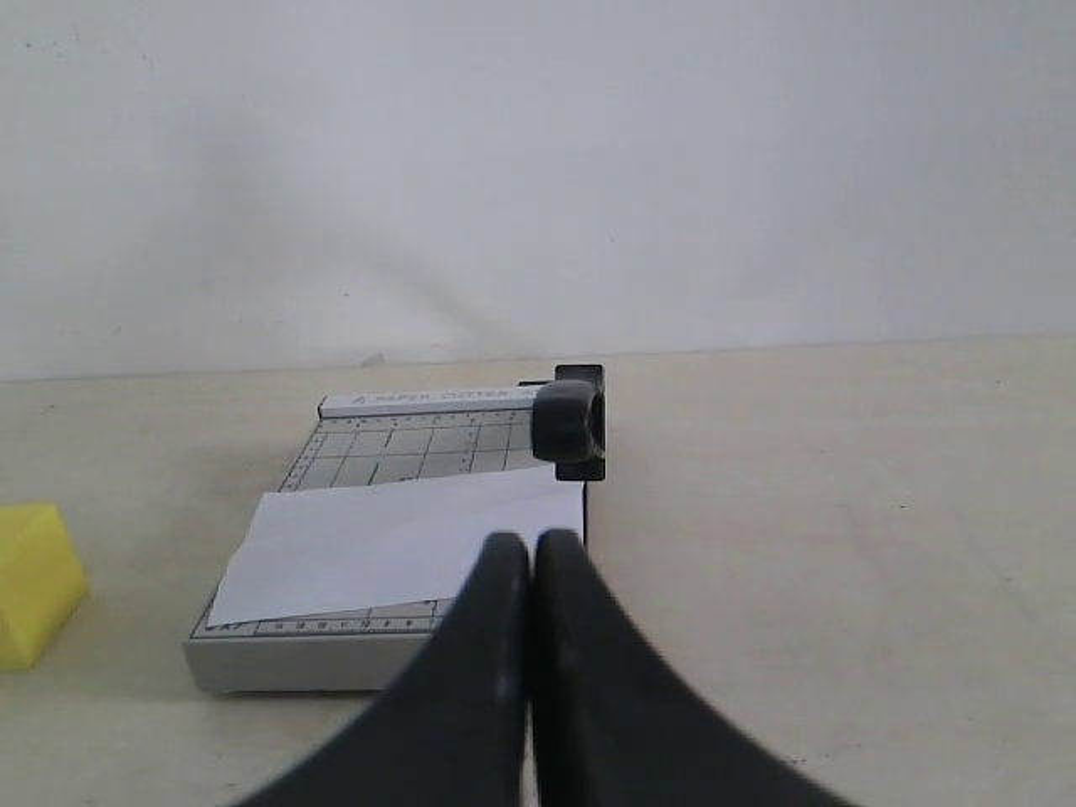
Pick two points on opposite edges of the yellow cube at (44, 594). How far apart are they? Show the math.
Physical size ≈ 7.6 cm
Opposite edges: (44, 503), (44, 649)
Apparent size = 649 − 503 = 146 px
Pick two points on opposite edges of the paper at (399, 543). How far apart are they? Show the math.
Physical size ≈ 18.2 cm
Opposite edges: (231, 560), (582, 525)
Apparent size = √((582 − 231)² + (560 − 525)²) = 353 px
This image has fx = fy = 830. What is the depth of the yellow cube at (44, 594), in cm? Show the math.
Depth = focal length × physical size ÷ apparent size = 830 × 7.6 ÷ 146 = 43.2 cm
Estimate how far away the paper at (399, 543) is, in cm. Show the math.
Depth = focal length × physical size ÷ apparent size = 830 × 18.2 ÷ 353 = 42.8 cm
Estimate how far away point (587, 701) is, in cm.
7.5
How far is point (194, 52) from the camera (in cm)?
61.2
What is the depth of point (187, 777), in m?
0.359
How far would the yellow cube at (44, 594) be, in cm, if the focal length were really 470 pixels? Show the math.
Depth = focal length × physical size ÷ apparent size = 470 × 7.6 ÷ 146 = 24.5 cm
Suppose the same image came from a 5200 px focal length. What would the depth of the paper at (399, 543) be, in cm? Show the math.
Depth = focal length × physical size ÷ apparent size = 5200 × 18.2 ÷ 353 = 268.1 cm
